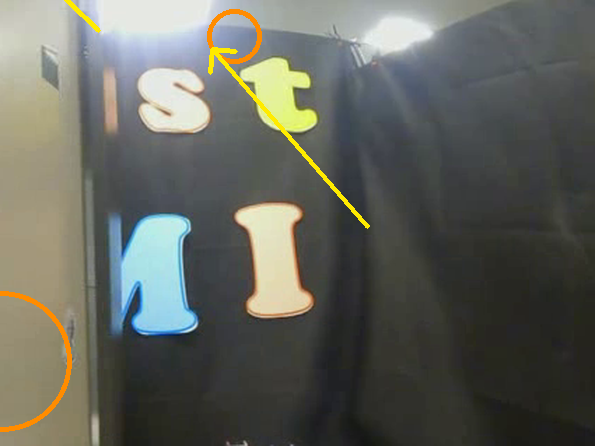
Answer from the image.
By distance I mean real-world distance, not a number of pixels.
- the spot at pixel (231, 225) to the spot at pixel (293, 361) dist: 15.7 inches
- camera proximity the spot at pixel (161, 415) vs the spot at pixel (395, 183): the spot at pixel (161, 415)
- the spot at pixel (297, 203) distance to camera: 45.7 inches
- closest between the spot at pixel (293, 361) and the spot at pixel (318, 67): the spot at pixel (293, 361)
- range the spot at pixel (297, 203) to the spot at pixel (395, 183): 10.4 inches
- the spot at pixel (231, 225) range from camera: 43.1 inches
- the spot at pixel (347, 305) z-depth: 45.3 inches
